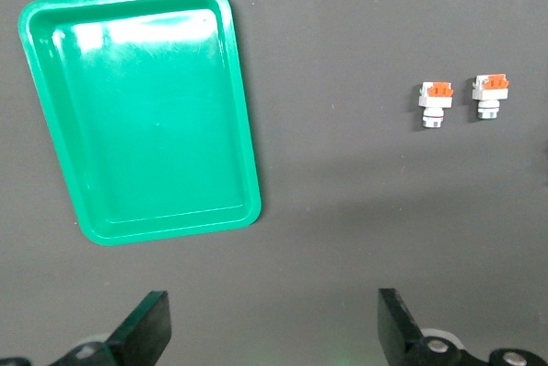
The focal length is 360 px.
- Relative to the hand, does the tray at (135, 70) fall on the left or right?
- It's left for the tray at (135, 70).
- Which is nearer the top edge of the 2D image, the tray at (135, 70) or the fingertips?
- The tray at (135, 70) is nearer the top of the 2D image than the fingertips.
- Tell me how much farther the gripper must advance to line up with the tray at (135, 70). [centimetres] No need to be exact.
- 34 centimetres along the approach axis.
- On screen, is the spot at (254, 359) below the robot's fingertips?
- Yes.
